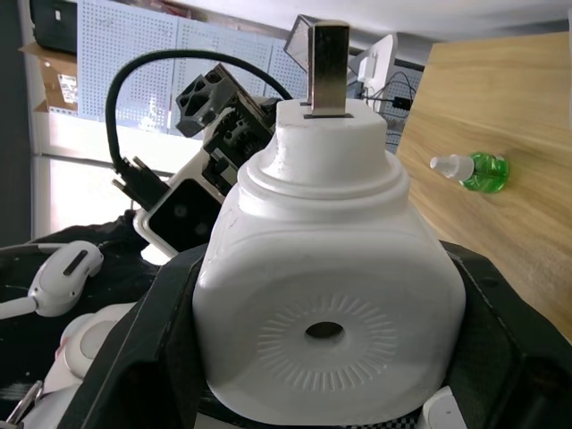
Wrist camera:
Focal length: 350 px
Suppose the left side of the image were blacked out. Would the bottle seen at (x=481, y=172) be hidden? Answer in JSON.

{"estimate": "no"}

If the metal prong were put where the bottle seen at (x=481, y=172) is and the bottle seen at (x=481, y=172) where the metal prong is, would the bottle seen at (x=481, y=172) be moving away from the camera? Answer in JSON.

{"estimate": "no"}

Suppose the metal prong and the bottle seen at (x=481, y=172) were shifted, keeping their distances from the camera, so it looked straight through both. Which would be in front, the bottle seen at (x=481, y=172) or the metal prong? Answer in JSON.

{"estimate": "the metal prong"}

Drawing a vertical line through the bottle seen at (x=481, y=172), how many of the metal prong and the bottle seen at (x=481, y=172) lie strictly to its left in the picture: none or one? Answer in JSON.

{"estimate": "one"}

